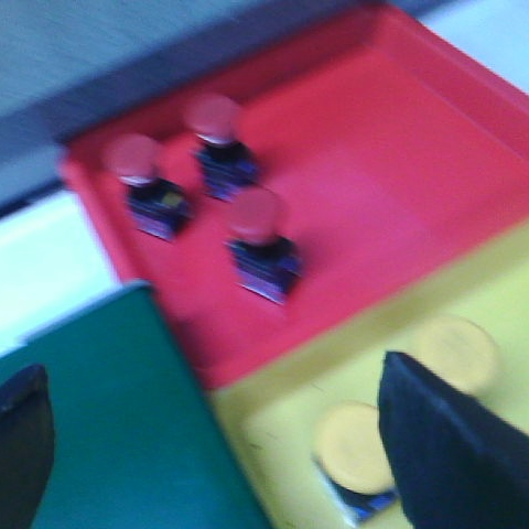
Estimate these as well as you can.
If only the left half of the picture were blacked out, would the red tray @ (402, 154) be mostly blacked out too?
no
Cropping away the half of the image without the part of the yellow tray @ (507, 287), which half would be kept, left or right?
right
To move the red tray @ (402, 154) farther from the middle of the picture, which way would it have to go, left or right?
right
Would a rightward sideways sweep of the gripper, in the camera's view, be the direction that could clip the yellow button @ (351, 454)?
yes
